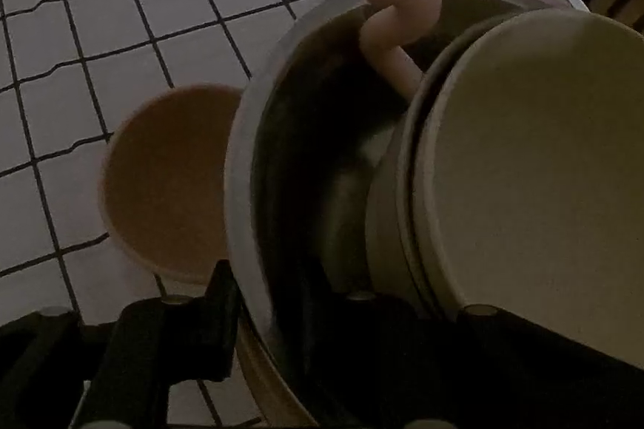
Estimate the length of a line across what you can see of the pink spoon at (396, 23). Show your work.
Real size ≈ 2.4 cm
Edge pixels: (361, 28), (438, 18)
Size in the image = √((438 - 361)² + (28 - 18)²) = 78 px
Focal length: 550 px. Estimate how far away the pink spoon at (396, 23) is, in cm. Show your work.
Depth = focal length · real size / size in the image = 550 · 2.4 / 78 = 16.9 cm
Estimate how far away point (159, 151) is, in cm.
18.8
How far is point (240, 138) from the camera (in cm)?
15.5
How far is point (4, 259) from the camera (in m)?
0.219
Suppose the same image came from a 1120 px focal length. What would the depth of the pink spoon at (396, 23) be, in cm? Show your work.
Depth = focal length · real size / size in the image = 1120 · 2.4 / 78 = 34.5 cm
